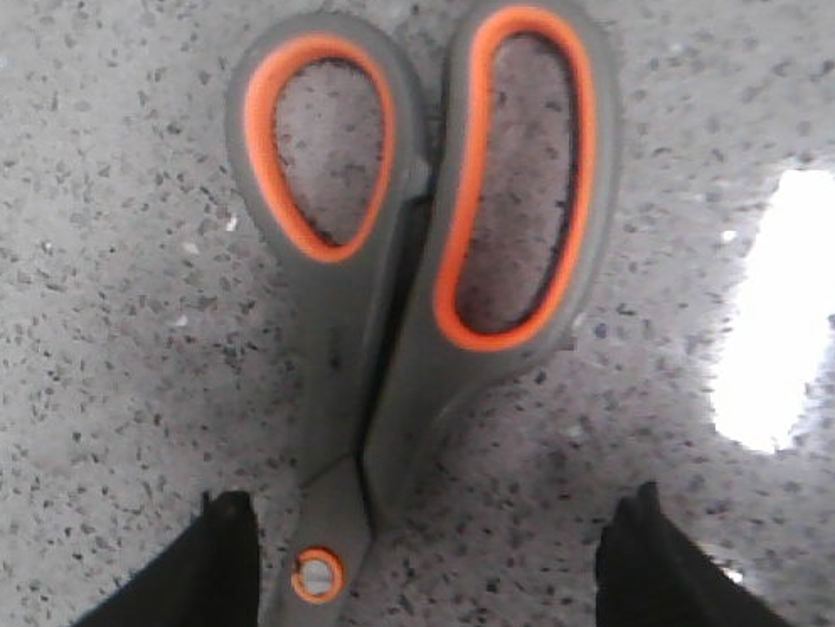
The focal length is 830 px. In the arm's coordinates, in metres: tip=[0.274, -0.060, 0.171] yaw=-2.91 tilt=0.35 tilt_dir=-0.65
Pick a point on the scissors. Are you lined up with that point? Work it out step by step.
Scissors: pixel (389, 378)
Going straight down, the gripper lands at: (484, 460)
Gap right in the image ≈ -0.017 m
Gap up in the image ≈ 0.017 m
Image right, in the arm's axes = (cos(yaw), sin(yaw)) = (cos(-2.91), sin(-2.91)) = (-0.973, -0.230)
Image up, in the arm's axes = (-sin(yaw), cos(yaw)) = (0.230, -0.973)
Move = gap right · image right + gap up · image up = -0.017 · (-0.973, -0.230) + 0.017 · (0.230, -0.973) = (0.020, -0.013) m
New position = tip + move = (0.274, -0.060) + (0.020, -0.013) = (0.294, -0.073) m
Distance to move = √(0.020² + (-0.013)²) = 0.024 m
Lined up (within 0.02 m)? 0.024 ≥ 0.02, so no
